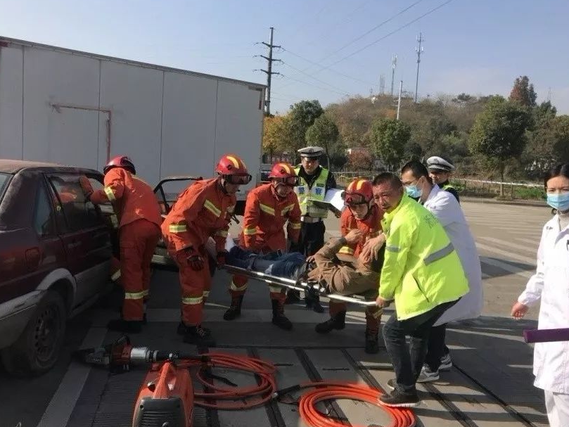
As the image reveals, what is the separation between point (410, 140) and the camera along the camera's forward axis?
42.5 metres

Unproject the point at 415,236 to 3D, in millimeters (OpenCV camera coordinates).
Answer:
(912, 157, 3499)

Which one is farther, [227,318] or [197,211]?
[227,318]

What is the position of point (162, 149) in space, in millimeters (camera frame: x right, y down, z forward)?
(-2143, -1121, 8822)

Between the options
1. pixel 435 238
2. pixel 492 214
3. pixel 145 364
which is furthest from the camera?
pixel 492 214

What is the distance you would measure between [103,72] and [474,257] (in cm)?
629

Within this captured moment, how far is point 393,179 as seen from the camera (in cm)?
361

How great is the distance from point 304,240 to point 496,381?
298 cm

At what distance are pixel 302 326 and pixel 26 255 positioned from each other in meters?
3.07

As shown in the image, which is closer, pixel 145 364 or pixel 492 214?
pixel 145 364

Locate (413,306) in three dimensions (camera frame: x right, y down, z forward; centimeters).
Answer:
(91, 65, 353)

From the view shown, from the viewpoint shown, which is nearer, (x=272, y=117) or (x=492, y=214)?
(x=492, y=214)

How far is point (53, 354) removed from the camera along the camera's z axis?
160 inches

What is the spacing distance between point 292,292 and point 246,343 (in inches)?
72.5

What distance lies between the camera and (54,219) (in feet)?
13.7

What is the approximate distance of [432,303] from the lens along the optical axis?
353cm

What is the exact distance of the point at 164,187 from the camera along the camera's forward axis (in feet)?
28.0

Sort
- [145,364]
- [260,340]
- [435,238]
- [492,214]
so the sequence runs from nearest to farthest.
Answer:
[435,238] < [145,364] < [260,340] < [492,214]

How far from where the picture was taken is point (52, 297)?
13.0 feet

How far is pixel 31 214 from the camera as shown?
3.81 m

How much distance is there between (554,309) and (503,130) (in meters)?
28.7

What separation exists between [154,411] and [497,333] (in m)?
4.41

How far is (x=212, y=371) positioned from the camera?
14.0 ft
